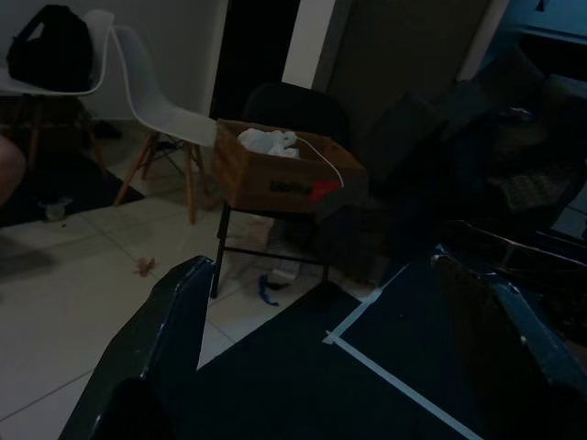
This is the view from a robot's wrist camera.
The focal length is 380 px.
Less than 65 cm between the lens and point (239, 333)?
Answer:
nope
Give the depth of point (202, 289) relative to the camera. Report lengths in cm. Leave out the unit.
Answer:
9.7
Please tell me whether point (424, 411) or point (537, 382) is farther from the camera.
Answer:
point (424, 411)
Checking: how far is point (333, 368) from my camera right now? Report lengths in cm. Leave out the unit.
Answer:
110.5
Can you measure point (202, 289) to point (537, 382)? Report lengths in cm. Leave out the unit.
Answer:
7.5
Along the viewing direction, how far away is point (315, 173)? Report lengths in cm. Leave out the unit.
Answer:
107.9
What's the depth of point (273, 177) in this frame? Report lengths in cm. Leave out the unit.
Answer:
103.5
